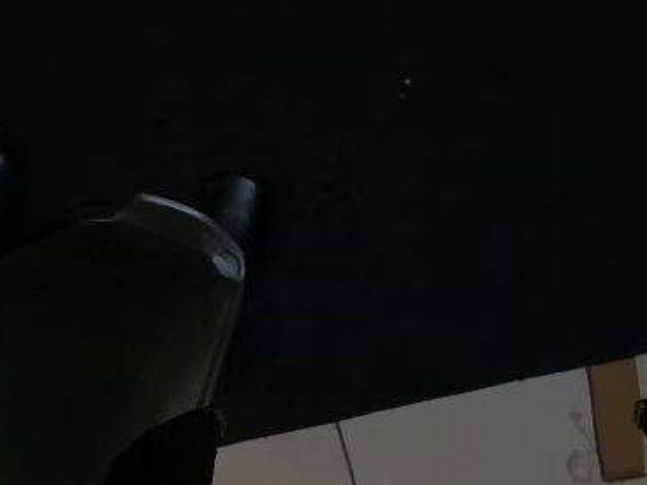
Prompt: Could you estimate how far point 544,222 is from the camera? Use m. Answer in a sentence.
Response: Its depth is about 0.608 m.

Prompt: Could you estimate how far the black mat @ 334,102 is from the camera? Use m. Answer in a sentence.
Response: Its depth is about 0.597 m.

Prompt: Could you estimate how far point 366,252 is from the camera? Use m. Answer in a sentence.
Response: Its depth is about 0.612 m.

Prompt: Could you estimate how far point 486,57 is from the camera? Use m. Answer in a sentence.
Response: Its depth is about 0.589 m.

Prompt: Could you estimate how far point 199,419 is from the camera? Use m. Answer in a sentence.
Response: Its depth is about 0.101 m.

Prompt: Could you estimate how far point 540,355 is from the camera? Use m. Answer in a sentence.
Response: Its depth is about 0.625 m.

